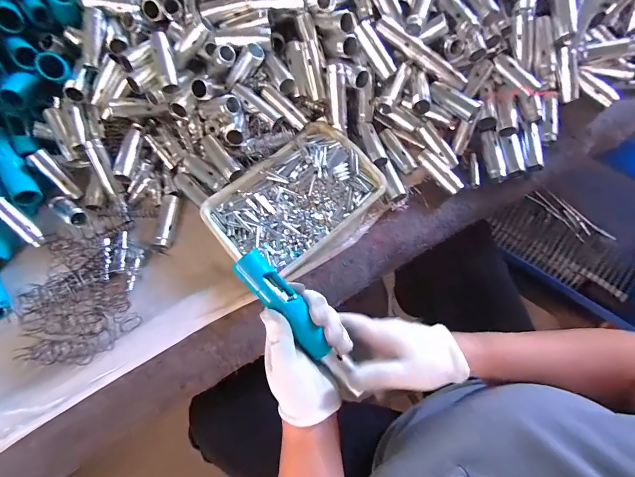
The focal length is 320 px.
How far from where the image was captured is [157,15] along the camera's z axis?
1.400 ft

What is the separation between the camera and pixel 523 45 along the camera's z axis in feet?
1.355

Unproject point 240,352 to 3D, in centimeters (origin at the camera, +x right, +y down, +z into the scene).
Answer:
(-9.1, 13.6, 38.2)

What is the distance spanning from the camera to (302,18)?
417 millimetres

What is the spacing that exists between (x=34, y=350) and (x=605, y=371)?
1.970ft

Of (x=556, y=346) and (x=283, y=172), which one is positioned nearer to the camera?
(x=556, y=346)

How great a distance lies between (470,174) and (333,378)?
318mm

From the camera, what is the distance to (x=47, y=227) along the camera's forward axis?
42.6cm

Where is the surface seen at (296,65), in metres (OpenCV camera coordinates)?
(-0.028, -0.225, 0.418)

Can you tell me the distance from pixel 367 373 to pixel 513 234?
0.642 m

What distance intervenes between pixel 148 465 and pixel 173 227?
995 mm

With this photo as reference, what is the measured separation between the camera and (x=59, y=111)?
1.387 feet

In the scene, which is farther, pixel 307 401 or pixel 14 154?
pixel 14 154

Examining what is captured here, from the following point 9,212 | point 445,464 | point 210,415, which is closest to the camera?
point 445,464

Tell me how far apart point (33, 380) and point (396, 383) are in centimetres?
40.6

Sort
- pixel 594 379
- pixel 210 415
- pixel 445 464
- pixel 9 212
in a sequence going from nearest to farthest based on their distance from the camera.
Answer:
pixel 445 464, pixel 594 379, pixel 9 212, pixel 210 415

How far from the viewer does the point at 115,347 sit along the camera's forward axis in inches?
14.34

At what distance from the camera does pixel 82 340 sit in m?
0.363

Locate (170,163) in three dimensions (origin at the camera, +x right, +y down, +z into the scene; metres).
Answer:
(-0.200, -0.102, 0.438)

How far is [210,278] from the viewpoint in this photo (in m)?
0.391

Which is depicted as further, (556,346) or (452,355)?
(556,346)

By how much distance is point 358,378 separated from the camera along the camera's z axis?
29.7cm

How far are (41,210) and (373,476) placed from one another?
1.676ft
